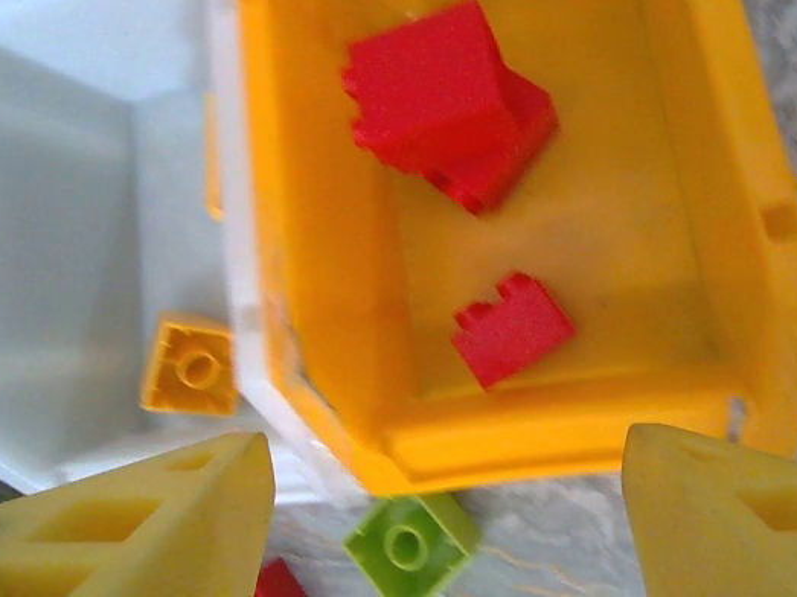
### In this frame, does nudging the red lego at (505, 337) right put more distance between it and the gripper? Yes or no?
yes

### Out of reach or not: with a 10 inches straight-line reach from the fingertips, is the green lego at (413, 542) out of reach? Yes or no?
no

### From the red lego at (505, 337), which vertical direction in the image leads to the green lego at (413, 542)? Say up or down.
down

